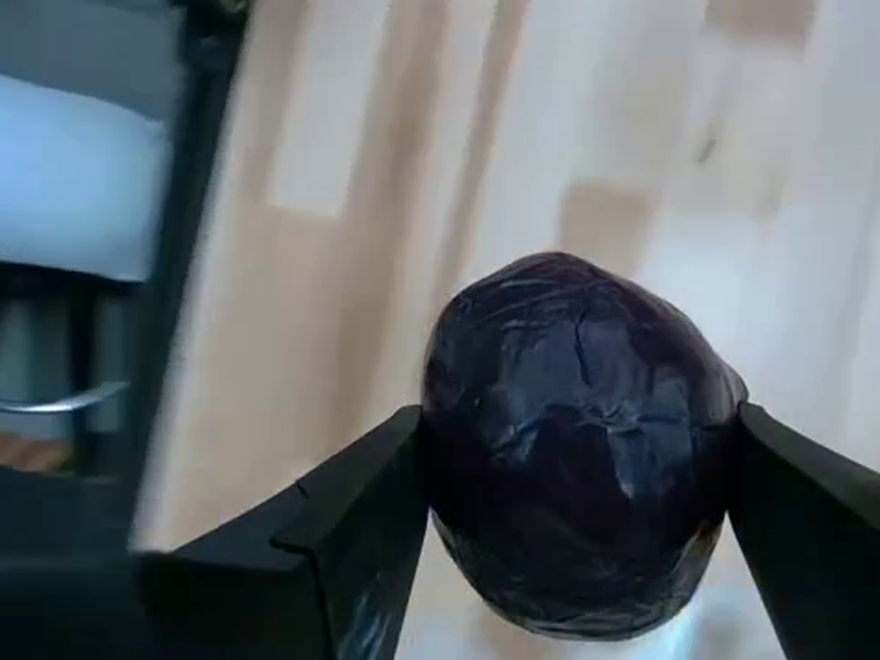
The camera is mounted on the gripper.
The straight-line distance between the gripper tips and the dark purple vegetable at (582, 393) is 2.6 cm.
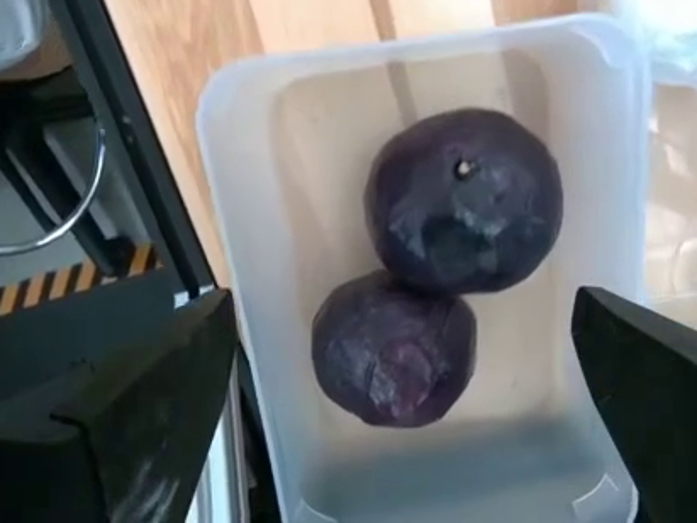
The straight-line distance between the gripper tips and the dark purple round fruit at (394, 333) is 8.2 cm.
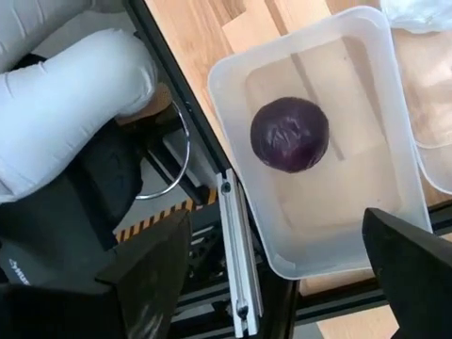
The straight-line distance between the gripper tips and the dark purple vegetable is 14.2 cm.
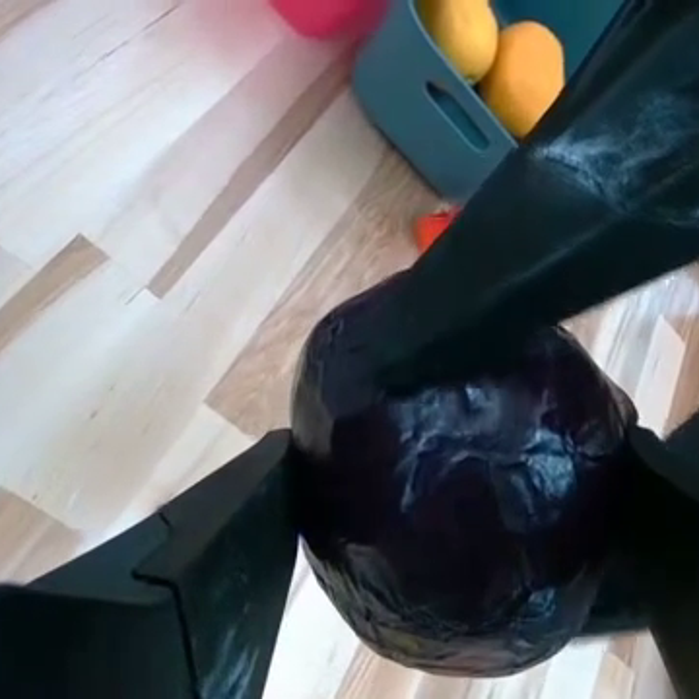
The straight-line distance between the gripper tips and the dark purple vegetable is 2.5 cm.
